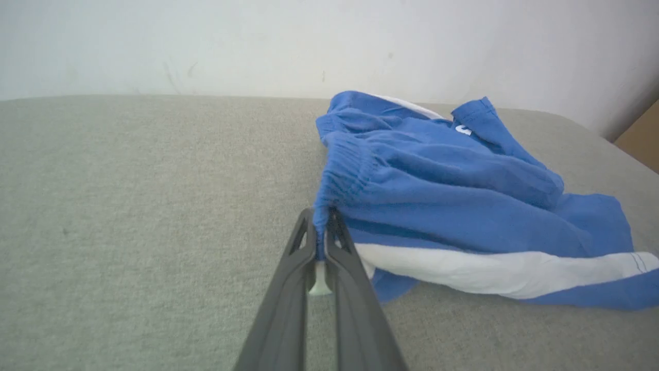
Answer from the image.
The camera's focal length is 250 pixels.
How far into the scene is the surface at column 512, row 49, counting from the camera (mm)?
537
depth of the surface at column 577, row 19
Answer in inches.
20.4
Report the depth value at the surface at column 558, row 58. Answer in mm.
581
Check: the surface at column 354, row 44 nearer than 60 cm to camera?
yes
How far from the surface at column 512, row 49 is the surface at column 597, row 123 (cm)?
57.3
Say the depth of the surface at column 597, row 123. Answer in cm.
80.5
